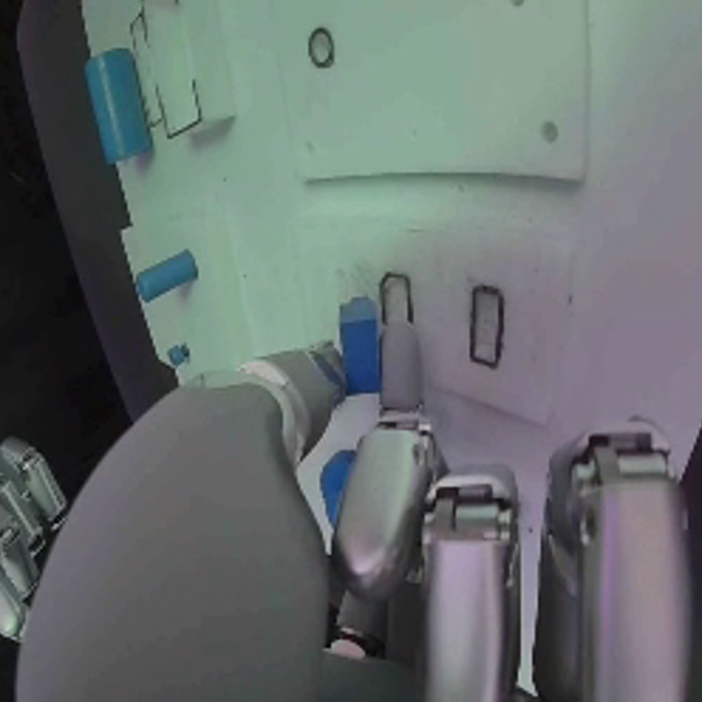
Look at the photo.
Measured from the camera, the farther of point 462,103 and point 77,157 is point 77,157.
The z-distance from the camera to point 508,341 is 5.2 inches.
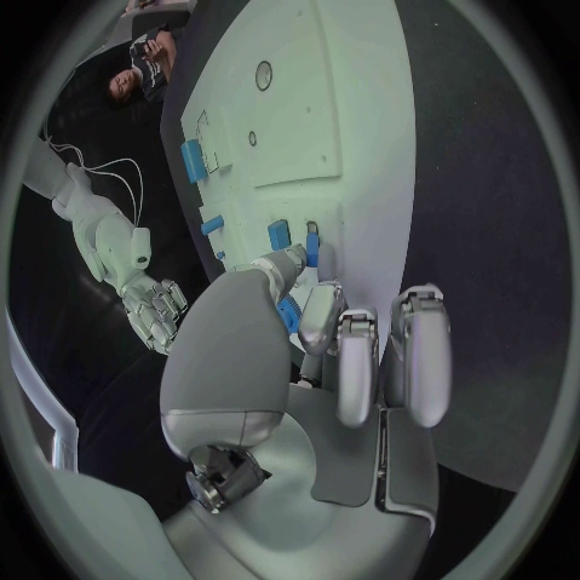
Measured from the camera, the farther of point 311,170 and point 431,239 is point 311,170.
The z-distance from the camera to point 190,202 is 16.3 inches.
